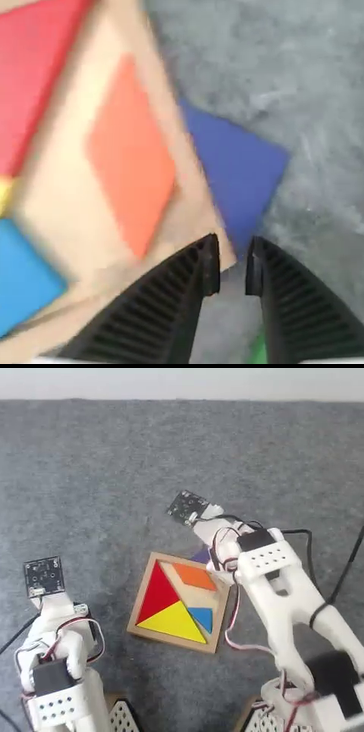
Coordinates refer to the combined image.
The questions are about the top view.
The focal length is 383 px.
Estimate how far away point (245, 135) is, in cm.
15.5
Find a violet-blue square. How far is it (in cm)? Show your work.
Position in the image: (234, 174)
Edges: (207, 180), (285, 152)
Apparent size = √((285 − 207)² + (180 − 152)²) = 83 px
Real size ≈ 3.4 cm
Distance = focal length × real size / apparent size = 383 × 3.4 / 83 = 15.7 cm
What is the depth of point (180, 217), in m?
0.160
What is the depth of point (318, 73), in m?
0.162
